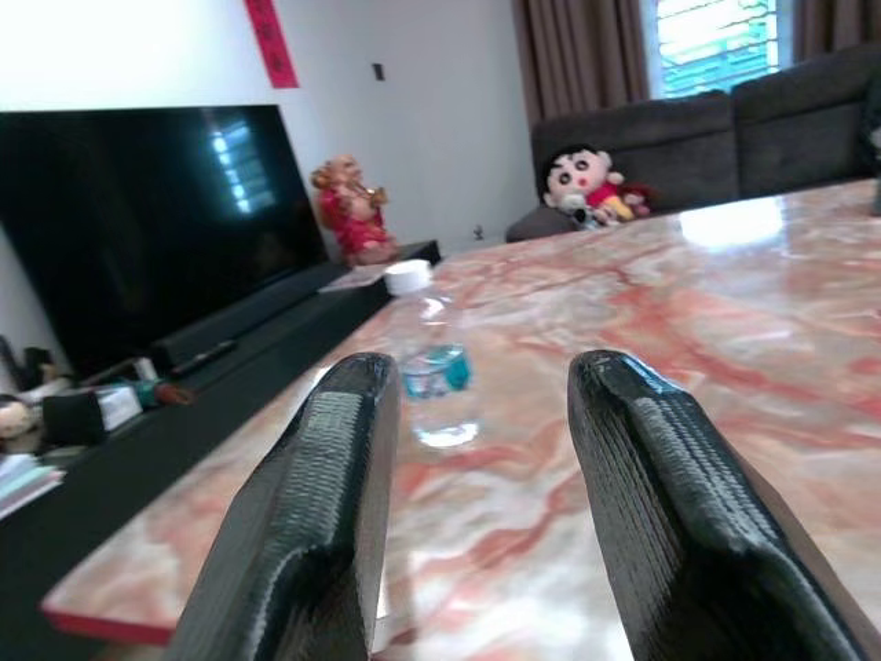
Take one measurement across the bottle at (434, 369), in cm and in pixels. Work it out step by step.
True size ≈ 13.9 cm
Opposite edges: (410, 262), (452, 445)
Apparent size = √((452 - 410)² + (445 - 262)²) = 188 px
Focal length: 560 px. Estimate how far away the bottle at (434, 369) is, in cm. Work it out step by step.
Distance = focal length · true size / apparent size = 560 · 13.9 / 188 = 41.4 cm
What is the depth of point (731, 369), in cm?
42.0
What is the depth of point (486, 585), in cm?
28.7
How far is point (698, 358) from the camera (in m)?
0.449
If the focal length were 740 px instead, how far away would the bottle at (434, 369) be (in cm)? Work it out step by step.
Distance = focal length · true size / apparent size = 740 · 13.9 / 188 = 54.7 cm
